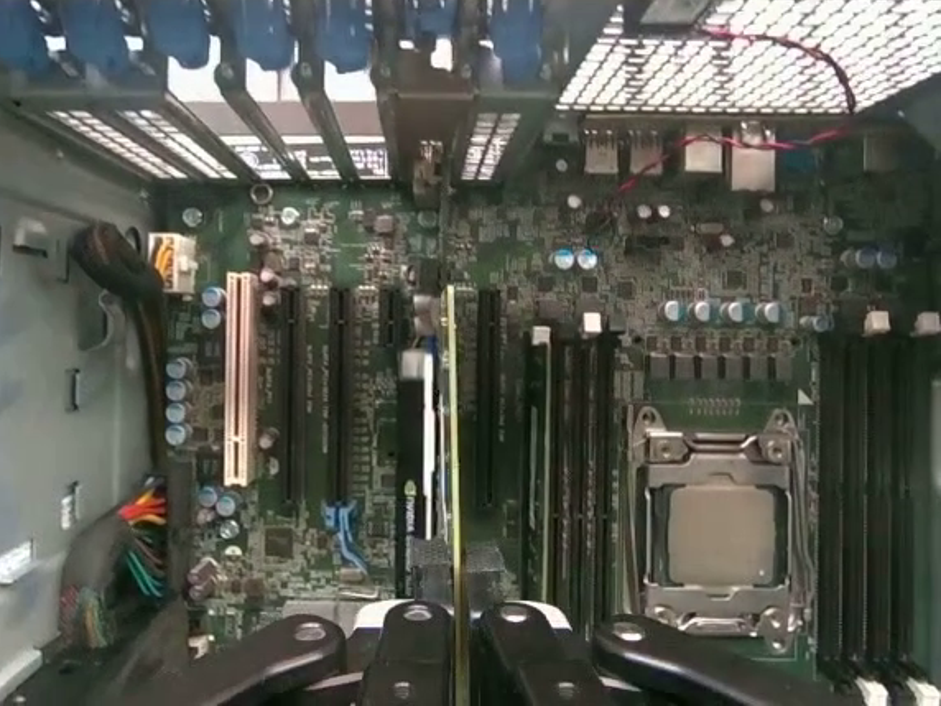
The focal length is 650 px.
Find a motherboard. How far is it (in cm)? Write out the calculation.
Pixel: (683, 413)
Edge pixels: (170, 381), (923, 406)
Apparent span = √((923 - 170)² + (406 - 381)²) = 753 px
Actual span ≈ 31.5 cm
Distance from the camera = focal length × actual span / apparent span = 650 × 31.5 / 753 = 27.2 cm
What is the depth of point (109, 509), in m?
0.24
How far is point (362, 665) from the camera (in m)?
0.10
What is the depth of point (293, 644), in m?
0.10
